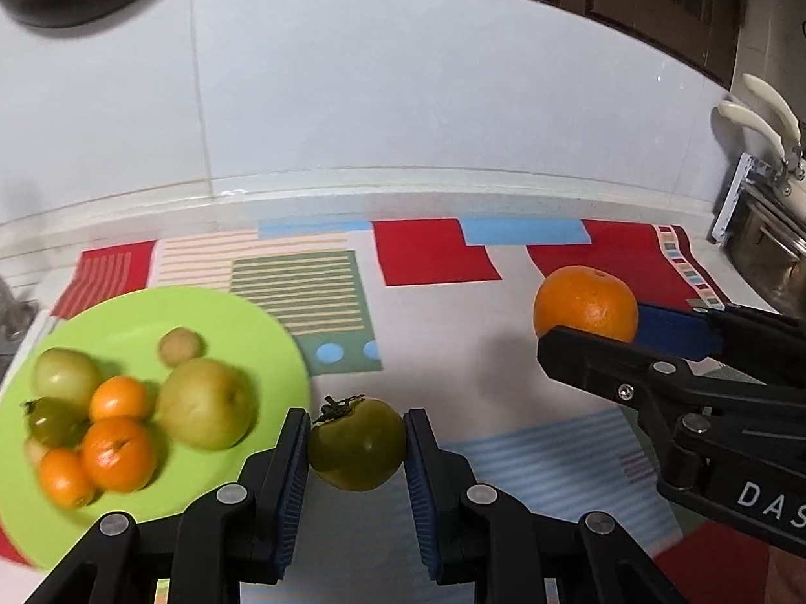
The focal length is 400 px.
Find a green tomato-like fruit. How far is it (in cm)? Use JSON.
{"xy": [354, 450], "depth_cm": 10.4}
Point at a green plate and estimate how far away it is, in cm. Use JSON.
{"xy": [121, 330], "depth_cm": 25.8}
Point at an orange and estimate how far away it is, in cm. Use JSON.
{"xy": [585, 298], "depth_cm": 12.2}
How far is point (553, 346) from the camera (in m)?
0.12
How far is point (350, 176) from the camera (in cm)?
35.9
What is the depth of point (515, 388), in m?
0.24
